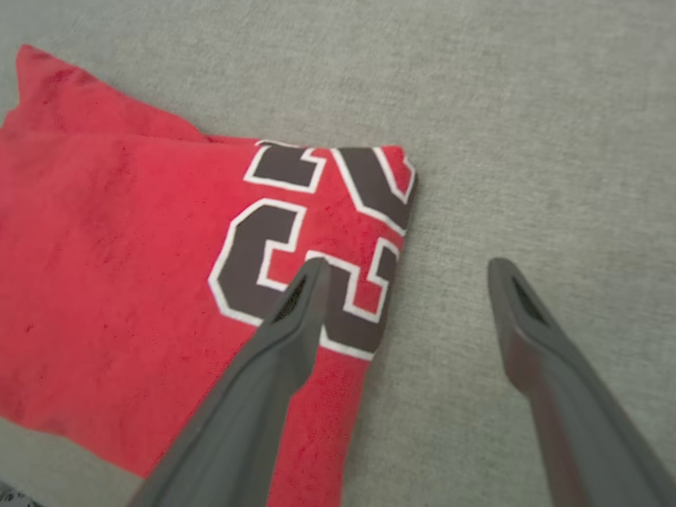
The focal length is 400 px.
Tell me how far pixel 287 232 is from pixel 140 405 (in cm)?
7.6

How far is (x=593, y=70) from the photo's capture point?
0.166 meters

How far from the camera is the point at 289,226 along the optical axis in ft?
0.483

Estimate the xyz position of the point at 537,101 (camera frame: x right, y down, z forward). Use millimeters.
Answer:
(90, -69, 169)

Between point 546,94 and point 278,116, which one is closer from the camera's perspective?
point 546,94

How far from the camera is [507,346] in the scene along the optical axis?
84 millimetres

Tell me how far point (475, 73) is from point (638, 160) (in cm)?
8.3

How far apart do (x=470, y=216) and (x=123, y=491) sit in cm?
19.9

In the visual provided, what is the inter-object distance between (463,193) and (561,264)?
50 millimetres

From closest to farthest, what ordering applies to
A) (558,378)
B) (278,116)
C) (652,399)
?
(558,378) → (652,399) → (278,116)

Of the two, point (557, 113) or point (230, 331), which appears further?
point (557, 113)

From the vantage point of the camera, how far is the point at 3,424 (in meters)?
0.224

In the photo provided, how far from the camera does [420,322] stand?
6.44 inches

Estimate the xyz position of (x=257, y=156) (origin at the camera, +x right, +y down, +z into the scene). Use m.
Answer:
(-0.031, -0.038, 0.162)

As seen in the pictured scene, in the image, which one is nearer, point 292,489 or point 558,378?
point 558,378

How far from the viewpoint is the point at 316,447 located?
13.8 cm

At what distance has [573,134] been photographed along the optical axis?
0.526ft

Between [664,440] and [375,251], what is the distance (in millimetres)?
128

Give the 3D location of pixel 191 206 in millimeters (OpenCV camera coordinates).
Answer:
(-55, -18, 163)

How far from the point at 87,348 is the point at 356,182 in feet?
0.367

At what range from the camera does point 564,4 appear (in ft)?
0.592

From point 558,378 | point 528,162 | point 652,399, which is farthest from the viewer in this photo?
point 528,162

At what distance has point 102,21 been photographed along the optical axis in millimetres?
266
